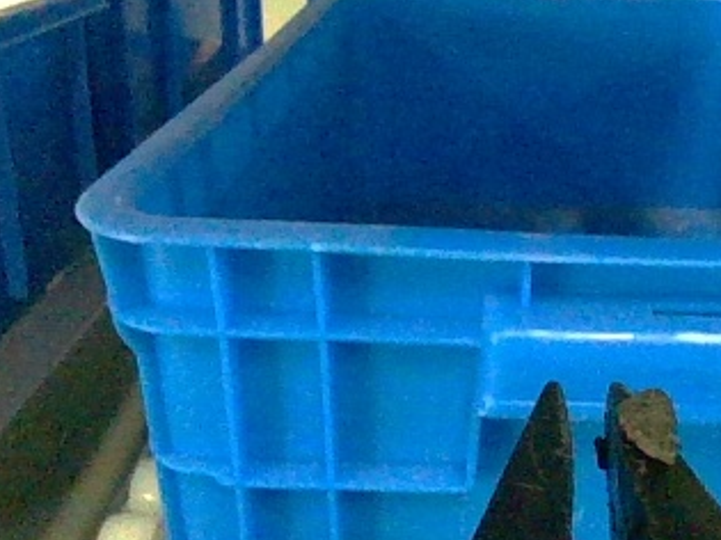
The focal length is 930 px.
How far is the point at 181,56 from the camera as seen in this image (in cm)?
81.4

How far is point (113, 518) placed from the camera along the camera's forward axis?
1.295ft

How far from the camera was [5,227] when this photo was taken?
521 mm

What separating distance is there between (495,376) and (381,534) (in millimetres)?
73

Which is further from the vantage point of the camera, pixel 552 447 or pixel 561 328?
pixel 561 328

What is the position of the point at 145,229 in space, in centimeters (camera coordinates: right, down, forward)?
(-5.1, -1.0, 23.5)

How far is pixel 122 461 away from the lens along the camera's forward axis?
1.444 feet

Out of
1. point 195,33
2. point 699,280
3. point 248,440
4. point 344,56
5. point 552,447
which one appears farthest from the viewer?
point 195,33

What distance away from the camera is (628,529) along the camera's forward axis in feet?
0.272

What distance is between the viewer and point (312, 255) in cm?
22.9

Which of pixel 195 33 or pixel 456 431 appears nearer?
pixel 456 431

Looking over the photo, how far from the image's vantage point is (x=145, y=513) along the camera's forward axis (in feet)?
1.316

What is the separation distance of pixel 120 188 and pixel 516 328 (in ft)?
0.376

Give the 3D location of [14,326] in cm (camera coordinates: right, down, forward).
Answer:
(-17.0, 2.7, 49.5)

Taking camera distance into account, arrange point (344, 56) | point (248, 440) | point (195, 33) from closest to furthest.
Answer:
point (248, 440) < point (344, 56) < point (195, 33)

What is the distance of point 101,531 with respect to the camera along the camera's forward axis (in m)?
0.389

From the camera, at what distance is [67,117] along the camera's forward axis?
588 millimetres

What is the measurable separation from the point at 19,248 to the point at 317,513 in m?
0.318

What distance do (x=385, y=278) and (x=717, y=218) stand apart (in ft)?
1.496

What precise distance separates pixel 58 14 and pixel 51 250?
5.37 inches

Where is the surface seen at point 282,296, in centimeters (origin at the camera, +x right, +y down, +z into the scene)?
(-1.9, 0.6, 24.1)

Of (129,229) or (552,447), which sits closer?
(552,447)

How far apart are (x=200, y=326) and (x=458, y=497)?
0.087m
